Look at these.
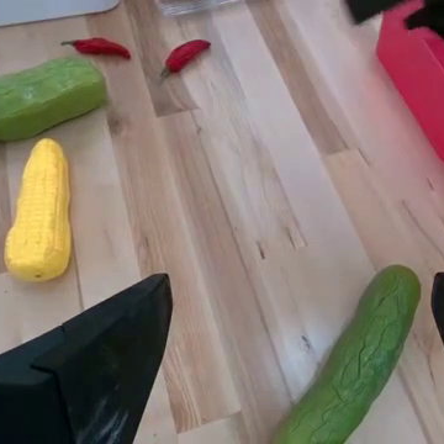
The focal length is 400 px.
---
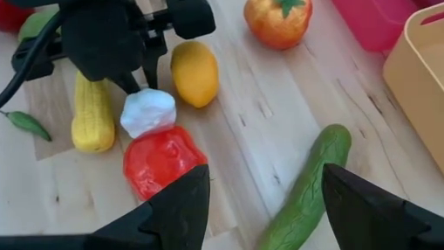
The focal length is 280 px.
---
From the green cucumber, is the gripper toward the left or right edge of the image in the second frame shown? Left.
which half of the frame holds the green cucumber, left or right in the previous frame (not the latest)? Right.
